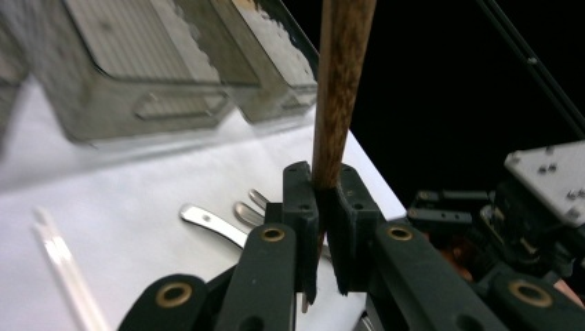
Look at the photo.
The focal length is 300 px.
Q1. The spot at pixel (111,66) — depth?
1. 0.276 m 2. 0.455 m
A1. 1

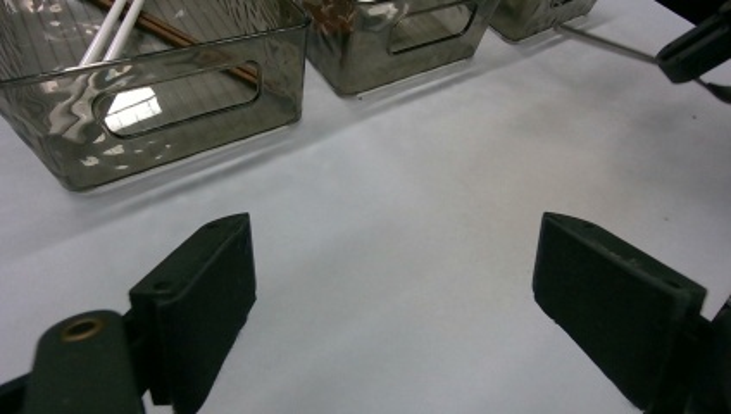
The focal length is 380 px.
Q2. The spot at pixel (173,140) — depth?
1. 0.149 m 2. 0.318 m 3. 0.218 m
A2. 3

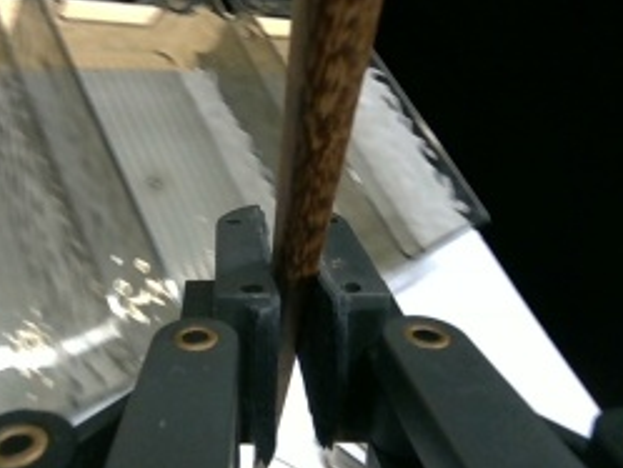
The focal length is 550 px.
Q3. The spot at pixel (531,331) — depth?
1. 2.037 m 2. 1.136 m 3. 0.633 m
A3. 3

